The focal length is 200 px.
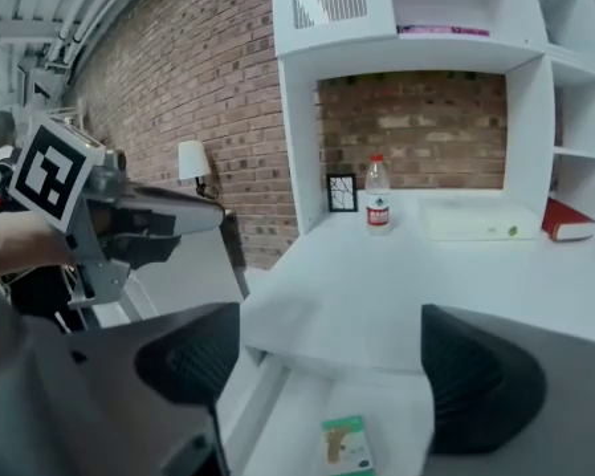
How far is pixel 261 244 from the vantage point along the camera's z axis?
113.7 cm

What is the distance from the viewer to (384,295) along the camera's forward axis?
342 millimetres

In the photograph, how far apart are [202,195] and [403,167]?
3.176 ft

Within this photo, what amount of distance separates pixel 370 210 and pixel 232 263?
104.4cm

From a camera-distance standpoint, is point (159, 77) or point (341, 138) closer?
point (341, 138)

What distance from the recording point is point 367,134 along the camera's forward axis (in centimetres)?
67.2

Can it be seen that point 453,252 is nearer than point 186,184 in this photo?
Yes

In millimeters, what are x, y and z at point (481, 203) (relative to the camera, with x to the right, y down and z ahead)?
(563, -90, 459)

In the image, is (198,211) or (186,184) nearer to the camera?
(198,211)

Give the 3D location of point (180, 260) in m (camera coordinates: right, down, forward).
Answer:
(-0.505, 0.106, 0.832)

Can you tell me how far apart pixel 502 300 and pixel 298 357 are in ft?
1.165

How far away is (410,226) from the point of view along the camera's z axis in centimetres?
56.5

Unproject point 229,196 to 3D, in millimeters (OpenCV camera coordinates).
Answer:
(-373, -217, 1070)

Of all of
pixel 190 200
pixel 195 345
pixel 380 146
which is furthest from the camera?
pixel 380 146

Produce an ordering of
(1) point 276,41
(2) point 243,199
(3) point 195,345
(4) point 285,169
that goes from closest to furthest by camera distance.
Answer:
1. (3) point 195,345
2. (1) point 276,41
3. (4) point 285,169
4. (2) point 243,199

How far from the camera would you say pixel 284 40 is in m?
0.362

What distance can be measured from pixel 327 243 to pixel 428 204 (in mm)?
326

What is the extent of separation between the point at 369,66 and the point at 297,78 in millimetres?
234

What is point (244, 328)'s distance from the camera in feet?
1.081

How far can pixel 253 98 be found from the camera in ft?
2.540

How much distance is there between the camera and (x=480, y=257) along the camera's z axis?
0.353m

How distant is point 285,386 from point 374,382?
18.9cm

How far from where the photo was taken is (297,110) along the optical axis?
0.508m
